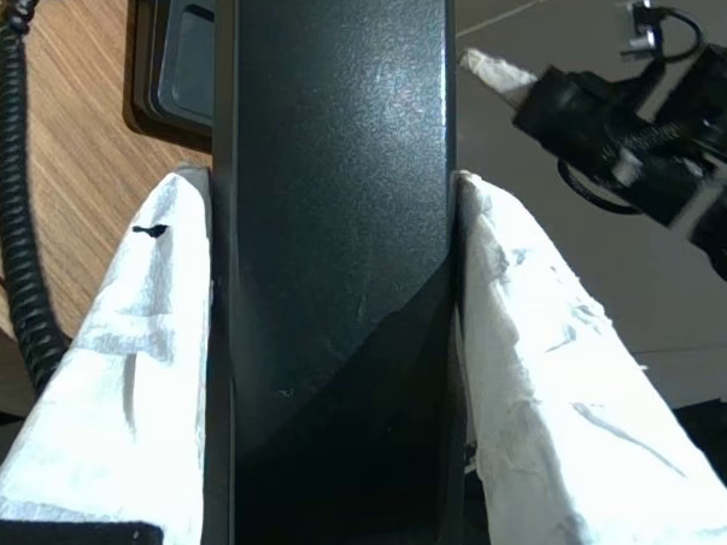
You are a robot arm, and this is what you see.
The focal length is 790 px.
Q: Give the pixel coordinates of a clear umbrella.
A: no clear umbrella visible
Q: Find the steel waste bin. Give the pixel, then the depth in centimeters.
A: can't see any steel waste bin
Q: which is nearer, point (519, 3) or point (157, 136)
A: point (157, 136)
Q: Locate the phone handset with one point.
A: (329, 92)
